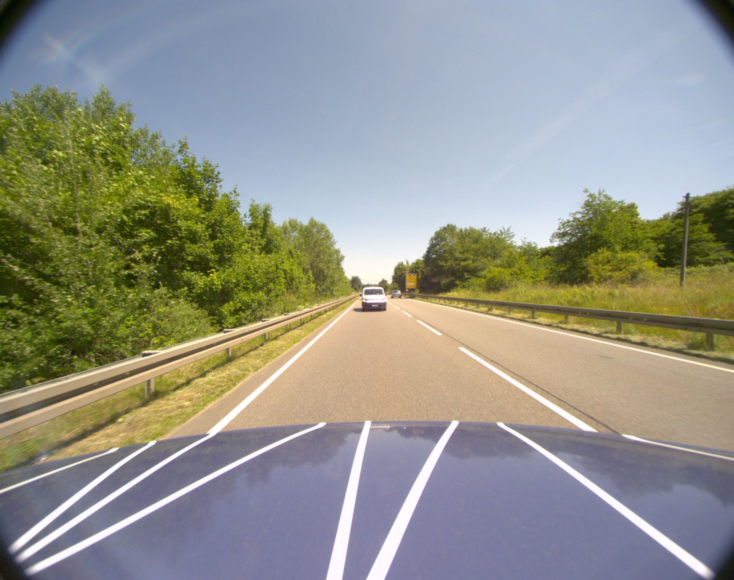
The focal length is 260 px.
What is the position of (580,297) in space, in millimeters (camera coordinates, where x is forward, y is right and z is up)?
(12781, 10501, -216)

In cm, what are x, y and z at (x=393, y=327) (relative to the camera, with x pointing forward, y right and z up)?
(1103, 107, -147)

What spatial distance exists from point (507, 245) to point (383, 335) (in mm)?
32791

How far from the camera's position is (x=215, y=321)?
9.89m

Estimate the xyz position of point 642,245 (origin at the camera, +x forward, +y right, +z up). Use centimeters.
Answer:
(1904, 2025, 351)

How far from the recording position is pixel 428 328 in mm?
10408

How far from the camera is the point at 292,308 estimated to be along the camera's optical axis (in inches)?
720

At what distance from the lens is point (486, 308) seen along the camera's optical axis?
18.9 m

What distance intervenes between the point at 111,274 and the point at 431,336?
29.5 feet

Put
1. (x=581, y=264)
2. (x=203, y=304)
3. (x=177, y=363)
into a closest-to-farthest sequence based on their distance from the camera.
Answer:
(x=177, y=363)
(x=203, y=304)
(x=581, y=264)

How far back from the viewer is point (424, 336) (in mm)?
8688

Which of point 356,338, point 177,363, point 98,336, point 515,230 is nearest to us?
point 177,363

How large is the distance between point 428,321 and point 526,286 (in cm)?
1223

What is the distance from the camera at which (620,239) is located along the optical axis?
19.9 meters

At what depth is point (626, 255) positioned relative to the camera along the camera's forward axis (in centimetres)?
1880

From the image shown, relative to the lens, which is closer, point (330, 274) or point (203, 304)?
point (203, 304)

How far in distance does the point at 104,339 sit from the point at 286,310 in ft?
35.7

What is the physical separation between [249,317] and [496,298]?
16525mm

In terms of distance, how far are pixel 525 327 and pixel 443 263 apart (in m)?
30.5

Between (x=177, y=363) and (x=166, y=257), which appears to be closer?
(x=177, y=363)

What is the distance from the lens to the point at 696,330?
214 inches

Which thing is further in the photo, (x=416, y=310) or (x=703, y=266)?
(x=703, y=266)

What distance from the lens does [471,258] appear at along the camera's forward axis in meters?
37.1
